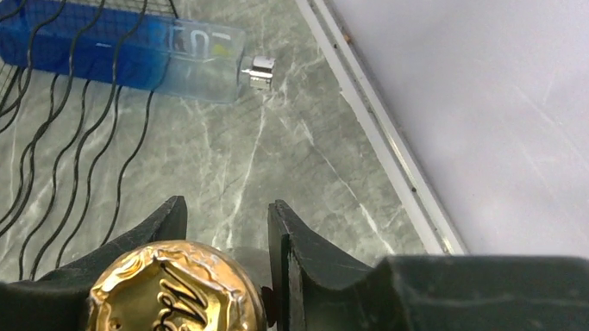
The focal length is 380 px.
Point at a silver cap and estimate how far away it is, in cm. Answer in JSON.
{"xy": [260, 71], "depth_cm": 36.5}
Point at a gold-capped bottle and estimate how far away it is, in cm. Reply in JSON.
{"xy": [176, 308], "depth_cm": 6.9}
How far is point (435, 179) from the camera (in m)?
0.405
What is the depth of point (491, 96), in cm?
28.9
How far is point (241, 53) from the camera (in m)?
0.364
